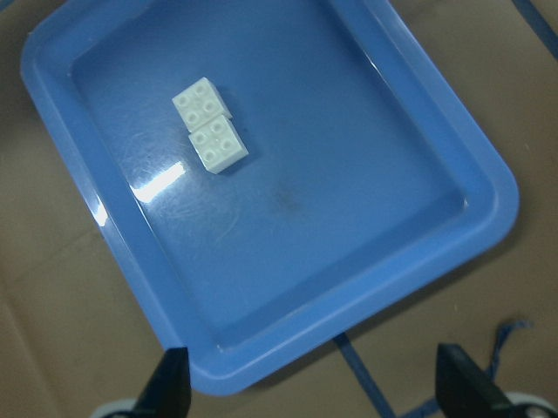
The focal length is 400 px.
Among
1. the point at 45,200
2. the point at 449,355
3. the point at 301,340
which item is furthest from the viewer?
the point at 45,200

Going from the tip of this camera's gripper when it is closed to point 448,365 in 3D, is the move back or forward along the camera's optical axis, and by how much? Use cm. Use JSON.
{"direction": "back", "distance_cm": 2.5}

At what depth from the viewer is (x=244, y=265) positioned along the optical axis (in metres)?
0.315

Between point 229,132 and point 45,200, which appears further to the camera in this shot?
point 45,200

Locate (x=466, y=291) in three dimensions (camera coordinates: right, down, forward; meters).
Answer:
(0.128, 0.060, 0.283)

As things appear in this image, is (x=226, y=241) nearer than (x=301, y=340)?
No

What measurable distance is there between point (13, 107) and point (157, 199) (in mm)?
173

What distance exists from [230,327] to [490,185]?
212 mm

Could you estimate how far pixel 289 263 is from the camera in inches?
12.13

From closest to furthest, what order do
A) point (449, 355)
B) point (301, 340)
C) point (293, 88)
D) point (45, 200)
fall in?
point (449, 355) → point (301, 340) → point (293, 88) → point (45, 200)

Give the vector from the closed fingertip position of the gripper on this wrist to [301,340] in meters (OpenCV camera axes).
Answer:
(0.001, 0.031, 0.113)

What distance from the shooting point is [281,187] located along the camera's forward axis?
1.028 ft

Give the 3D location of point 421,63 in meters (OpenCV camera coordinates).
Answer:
(0.092, -0.096, 0.269)

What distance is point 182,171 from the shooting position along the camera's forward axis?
13.04 inches

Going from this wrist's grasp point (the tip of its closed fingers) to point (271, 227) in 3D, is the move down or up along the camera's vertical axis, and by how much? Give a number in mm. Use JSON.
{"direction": "up", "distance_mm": 43}

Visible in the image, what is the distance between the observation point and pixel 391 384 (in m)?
0.289

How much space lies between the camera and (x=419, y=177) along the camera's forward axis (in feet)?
0.961

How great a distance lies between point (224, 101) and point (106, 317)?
0.205m

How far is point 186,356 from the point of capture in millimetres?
140

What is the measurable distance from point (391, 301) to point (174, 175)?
7.71 inches

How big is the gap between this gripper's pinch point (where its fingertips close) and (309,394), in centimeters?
16.1

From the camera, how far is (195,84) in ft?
1.028

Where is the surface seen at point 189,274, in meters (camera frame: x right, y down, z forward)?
(-0.076, 0.055, 0.323)

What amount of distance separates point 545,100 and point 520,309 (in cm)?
14.7

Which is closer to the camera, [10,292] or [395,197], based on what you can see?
[395,197]

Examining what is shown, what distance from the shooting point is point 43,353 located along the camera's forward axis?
1.134 feet

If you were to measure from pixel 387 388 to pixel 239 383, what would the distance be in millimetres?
106
